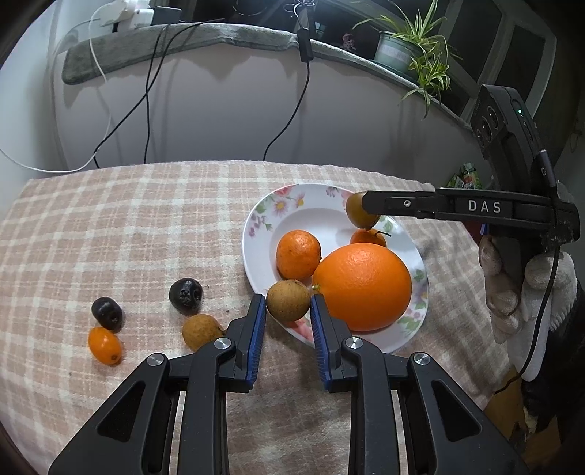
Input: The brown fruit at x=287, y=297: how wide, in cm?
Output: About 2 centimetres.
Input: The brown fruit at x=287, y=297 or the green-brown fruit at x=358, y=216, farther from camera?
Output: The green-brown fruit.
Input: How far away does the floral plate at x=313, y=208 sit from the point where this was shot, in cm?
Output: About 23 centimetres.
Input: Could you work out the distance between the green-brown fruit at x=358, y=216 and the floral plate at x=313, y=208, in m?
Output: About 0.06 metres.
